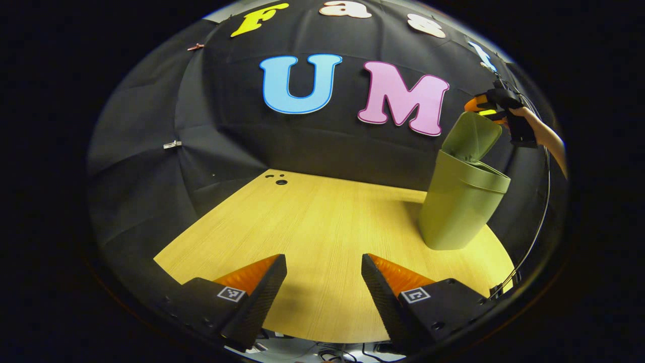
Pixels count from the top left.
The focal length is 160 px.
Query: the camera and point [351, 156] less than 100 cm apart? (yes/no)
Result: Yes
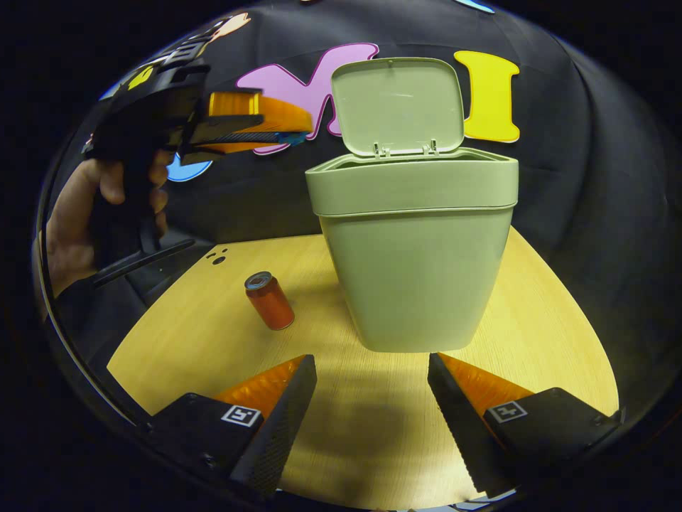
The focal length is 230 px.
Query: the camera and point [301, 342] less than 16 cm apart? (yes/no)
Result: No
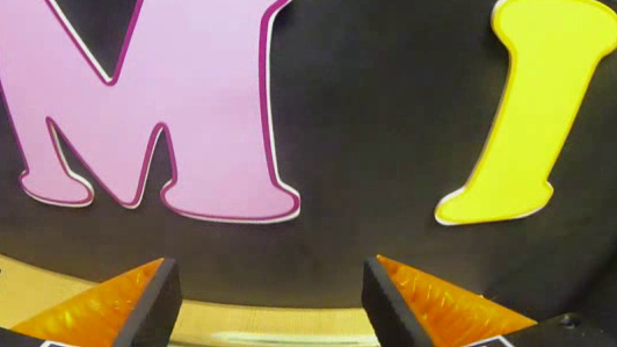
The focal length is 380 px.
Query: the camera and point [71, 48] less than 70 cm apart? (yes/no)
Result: Yes
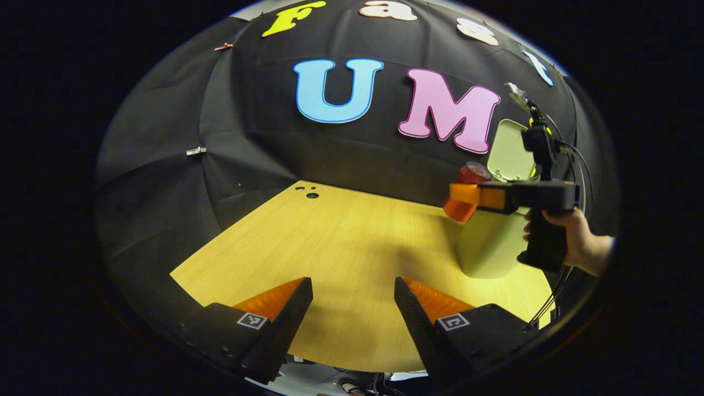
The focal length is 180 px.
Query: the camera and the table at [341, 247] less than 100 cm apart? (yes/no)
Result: Yes
